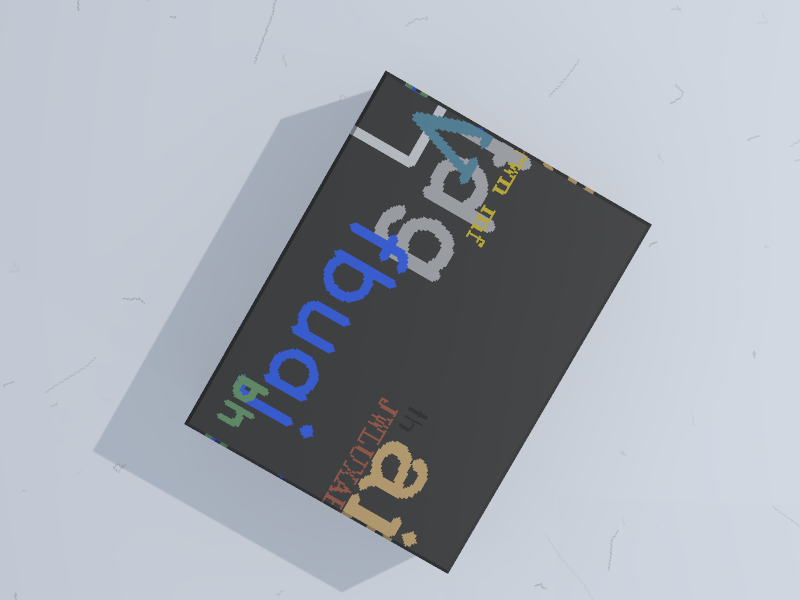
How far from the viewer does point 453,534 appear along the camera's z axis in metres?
0.275

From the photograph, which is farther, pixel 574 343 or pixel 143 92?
pixel 143 92

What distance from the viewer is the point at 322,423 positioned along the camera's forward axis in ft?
0.898

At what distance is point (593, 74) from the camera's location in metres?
0.299

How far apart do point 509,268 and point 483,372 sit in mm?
22

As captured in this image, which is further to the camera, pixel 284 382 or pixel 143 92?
pixel 143 92

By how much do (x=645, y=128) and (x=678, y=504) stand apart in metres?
0.085

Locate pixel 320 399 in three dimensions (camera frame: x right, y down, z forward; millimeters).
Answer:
(-16, 20, 273)

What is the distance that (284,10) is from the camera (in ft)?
0.978

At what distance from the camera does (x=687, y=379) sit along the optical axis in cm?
30.2

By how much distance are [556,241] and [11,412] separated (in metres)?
0.128

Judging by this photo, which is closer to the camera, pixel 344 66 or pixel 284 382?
pixel 284 382

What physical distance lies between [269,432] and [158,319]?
0.148 feet

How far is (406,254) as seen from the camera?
0.892 ft

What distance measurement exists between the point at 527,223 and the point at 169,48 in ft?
0.298

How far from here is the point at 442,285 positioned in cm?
27.2

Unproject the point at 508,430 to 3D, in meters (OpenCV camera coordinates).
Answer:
(0.022, 0.026, 0.274)

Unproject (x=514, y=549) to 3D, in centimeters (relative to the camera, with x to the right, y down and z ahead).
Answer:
(2.6, 5.6, 30.4)

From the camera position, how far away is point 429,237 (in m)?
0.272

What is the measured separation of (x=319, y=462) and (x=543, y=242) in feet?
0.209

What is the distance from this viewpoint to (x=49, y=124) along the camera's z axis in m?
0.299
